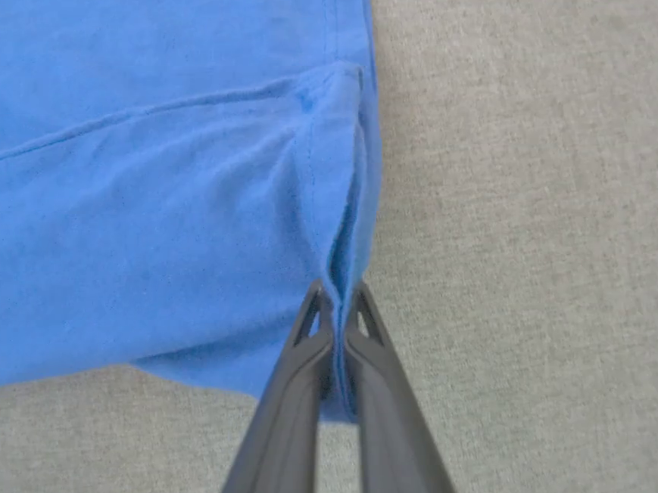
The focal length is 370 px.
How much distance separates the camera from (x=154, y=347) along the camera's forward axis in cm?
14.6

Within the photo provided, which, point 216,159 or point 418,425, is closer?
point 418,425

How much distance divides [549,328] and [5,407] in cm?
22.8

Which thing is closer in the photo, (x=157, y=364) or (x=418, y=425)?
(x=418, y=425)

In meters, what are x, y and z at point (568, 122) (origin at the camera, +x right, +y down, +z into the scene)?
(0.103, -0.053, 0.156)

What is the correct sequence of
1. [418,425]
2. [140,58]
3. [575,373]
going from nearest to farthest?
[418,425]
[575,373]
[140,58]

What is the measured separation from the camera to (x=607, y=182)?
5.96 inches

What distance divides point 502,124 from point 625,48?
73mm

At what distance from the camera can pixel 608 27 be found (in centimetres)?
16.4

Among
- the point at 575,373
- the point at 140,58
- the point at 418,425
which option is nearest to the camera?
the point at 418,425

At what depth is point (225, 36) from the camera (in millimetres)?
164

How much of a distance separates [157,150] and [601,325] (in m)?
0.192

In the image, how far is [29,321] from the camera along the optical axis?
15.1 cm

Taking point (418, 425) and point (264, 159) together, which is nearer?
point (418, 425)

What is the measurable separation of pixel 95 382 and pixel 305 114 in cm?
14.0

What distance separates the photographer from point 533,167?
0.153 metres

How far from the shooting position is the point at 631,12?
16.5 cm

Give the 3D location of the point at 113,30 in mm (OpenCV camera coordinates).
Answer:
(-98, -99, 167)

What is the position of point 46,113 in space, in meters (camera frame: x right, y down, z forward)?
(-0.124, -0.058, 0.162)

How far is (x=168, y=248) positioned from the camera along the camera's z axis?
146mm

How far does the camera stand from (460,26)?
0.544ft

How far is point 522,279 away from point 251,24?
16.0cm

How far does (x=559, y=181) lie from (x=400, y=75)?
0.081m
